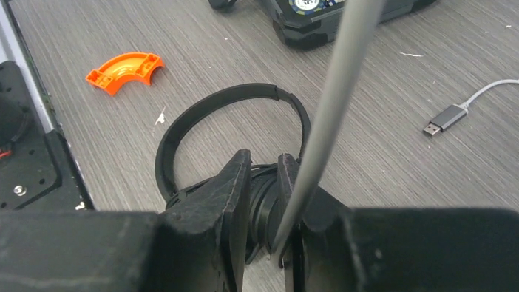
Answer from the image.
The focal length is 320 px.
To hide the USB plug, which half of the photo should you cover, the right or left? -> right
If the USB plug must end up exactly halfway across the photo, which way does it travel, right or left? -> left
